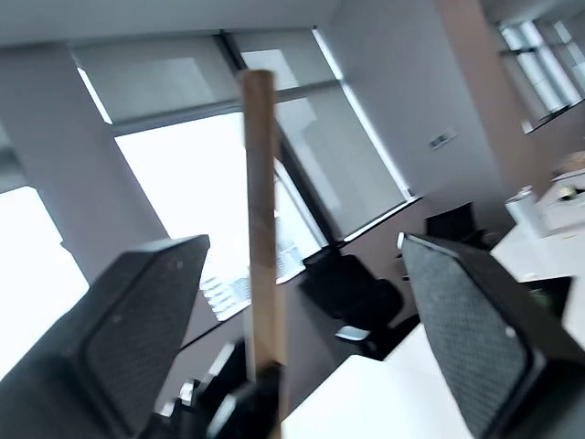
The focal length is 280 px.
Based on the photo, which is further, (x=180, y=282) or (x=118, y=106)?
(x=118, y=106)

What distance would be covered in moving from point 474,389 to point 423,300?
0.024 metres

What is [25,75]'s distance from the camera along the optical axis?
1.393m

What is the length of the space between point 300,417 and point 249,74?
82.0 centimetres

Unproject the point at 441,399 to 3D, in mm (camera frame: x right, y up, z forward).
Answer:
(284, -330, 549)

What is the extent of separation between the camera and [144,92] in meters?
1.739

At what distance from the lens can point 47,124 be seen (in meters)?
1.413

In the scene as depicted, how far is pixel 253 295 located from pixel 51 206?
1706 mm

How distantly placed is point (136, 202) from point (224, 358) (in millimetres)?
1555

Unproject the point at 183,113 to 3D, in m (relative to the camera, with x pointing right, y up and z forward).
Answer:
(-0.750, 0.780, 1.825)

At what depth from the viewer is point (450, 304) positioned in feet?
0.225

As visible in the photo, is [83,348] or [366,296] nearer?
[83,348]

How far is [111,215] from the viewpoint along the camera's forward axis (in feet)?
4.811

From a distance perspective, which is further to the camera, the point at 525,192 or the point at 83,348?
the point at 525,192

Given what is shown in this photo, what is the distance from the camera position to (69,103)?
1466mm

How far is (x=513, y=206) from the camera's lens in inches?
39.79

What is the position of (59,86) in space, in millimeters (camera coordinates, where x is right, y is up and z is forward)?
(-1263, 776, 1460)

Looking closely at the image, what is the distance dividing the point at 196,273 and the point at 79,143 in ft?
6.042

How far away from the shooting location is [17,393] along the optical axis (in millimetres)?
43

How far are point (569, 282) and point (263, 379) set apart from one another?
2.846 feet

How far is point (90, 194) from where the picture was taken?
56.89 inches

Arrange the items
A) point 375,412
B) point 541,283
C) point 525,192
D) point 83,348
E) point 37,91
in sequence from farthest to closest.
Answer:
1. point 37,91
2. point 525,192
3. point 541,283
4. point 375,412
5. point 83,348

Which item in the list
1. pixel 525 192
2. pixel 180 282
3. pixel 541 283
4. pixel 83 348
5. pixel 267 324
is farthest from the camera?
pixel 525 192
